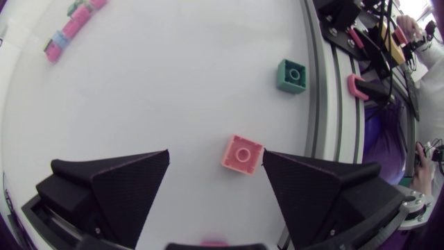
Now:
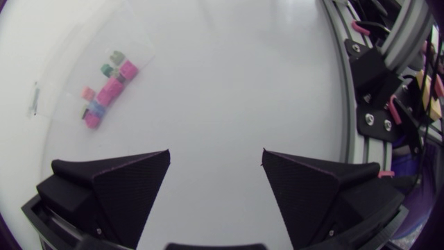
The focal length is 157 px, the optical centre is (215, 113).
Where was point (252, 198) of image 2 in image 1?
[227, 94]
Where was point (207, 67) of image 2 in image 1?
out of view
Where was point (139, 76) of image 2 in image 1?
[106, 7]
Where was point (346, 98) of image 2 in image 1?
[308, 23]
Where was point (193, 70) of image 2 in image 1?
out of view
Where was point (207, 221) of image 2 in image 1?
[178, 128]
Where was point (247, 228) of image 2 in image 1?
[226, 132]
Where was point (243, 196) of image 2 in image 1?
[216, 92]
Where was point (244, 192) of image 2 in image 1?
[217, 87]
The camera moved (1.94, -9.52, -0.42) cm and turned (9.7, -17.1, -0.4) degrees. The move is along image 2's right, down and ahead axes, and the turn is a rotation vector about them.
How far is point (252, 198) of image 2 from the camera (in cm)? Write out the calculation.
Same point in image 1: (227, 94)
Lens distortion: too large to triangulate
Depth by eye ≈ 16.8 cm
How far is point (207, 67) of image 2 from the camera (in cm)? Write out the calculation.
Same point in image 1: out of view, so can't triangulate
Depth by eye ≈ 25.6 cm
